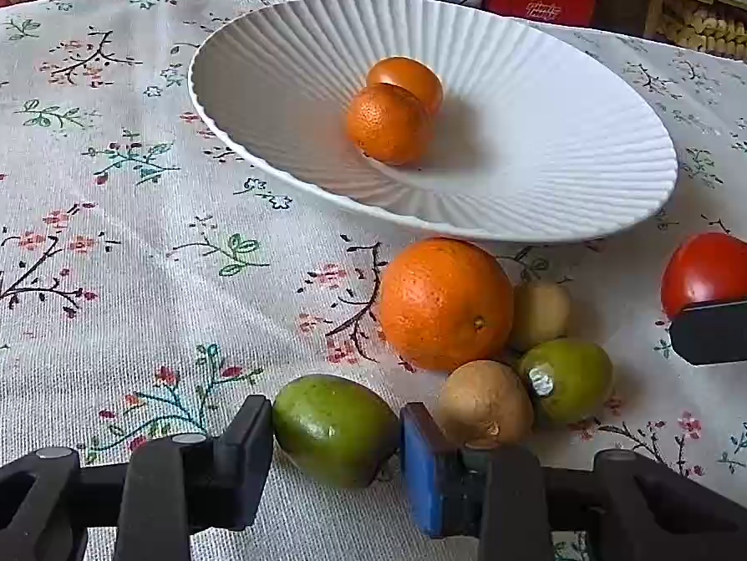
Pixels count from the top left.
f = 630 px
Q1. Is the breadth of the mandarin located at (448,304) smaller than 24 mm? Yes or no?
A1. No

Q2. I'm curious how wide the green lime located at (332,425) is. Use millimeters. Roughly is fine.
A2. Around 30 mm

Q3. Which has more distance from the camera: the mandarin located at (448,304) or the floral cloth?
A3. The floral cloth

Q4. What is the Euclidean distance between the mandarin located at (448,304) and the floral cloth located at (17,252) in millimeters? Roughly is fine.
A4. Around 149 mm

